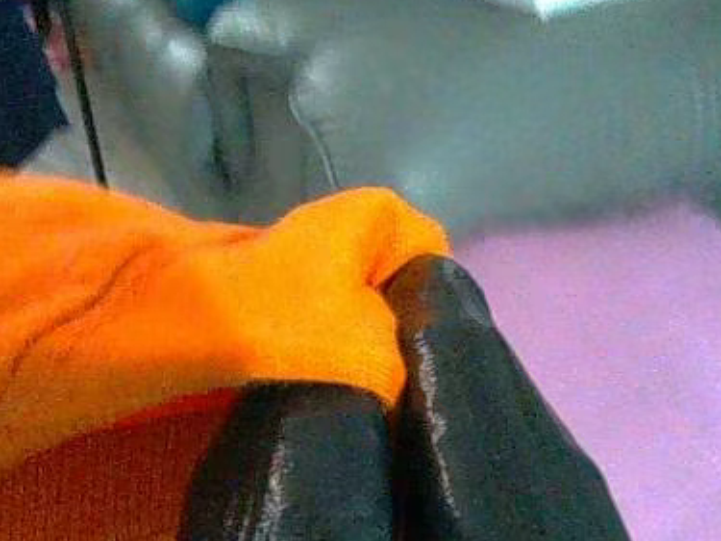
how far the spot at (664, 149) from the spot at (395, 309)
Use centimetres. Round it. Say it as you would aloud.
Seventy-nine centimetres.
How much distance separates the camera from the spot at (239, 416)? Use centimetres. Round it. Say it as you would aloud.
Six centimetres.
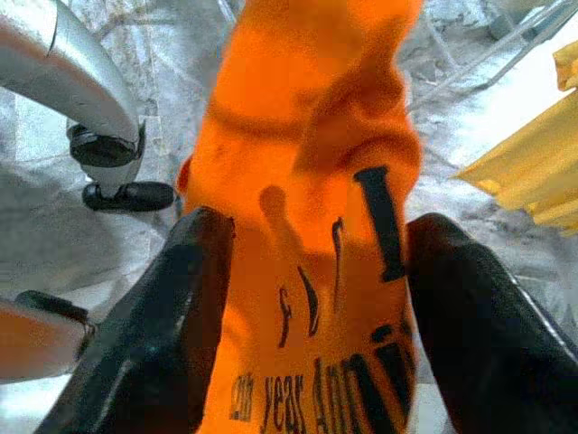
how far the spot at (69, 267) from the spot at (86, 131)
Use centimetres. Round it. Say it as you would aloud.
Forty-one centimetres.
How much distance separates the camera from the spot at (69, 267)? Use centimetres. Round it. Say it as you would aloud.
Seventy-five centimetres.
